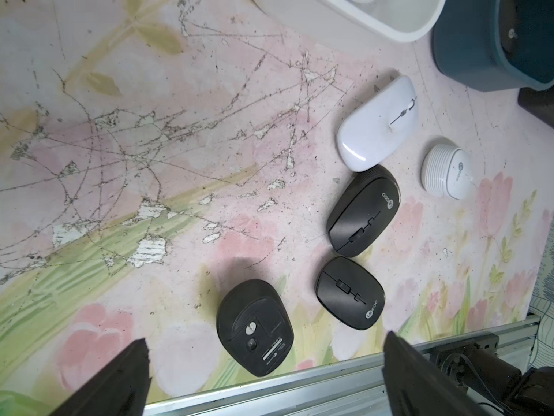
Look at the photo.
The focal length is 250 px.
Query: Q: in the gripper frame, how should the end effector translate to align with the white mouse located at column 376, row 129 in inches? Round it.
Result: 4 right, 2 up
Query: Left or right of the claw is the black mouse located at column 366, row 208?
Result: right
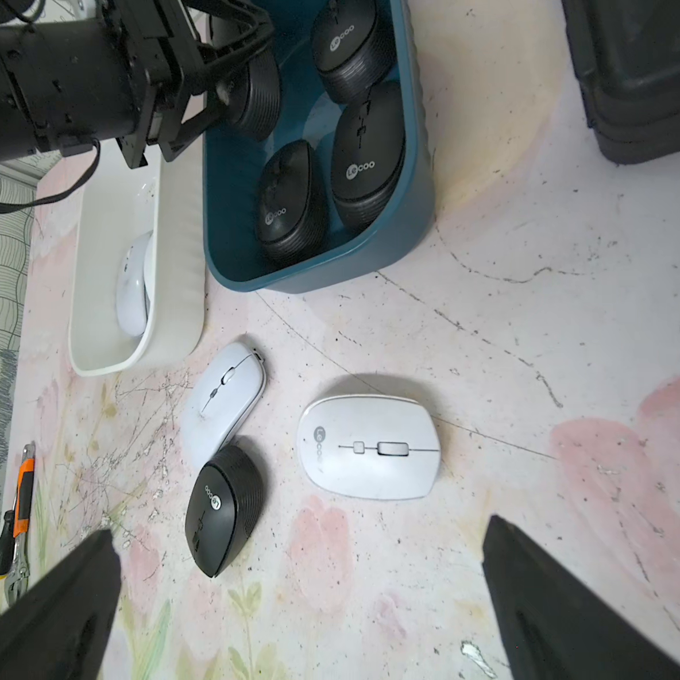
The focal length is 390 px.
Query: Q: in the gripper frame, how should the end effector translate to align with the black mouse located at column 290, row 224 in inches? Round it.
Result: 0 left, 1 up
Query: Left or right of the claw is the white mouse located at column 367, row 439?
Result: right
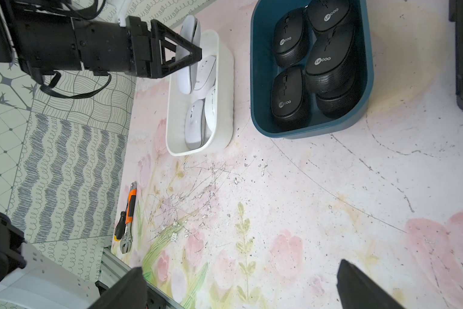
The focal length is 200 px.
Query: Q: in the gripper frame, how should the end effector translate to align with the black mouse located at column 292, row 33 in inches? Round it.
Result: 3 right, 4 up
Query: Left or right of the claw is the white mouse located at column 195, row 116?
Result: left
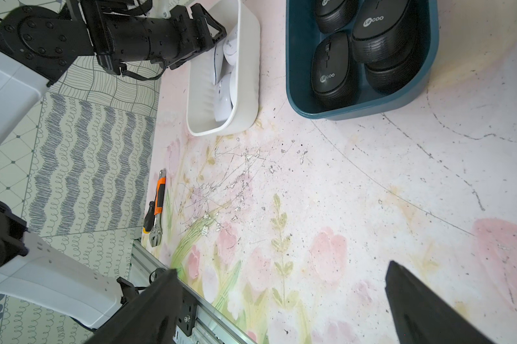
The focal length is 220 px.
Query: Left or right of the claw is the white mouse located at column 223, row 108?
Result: left
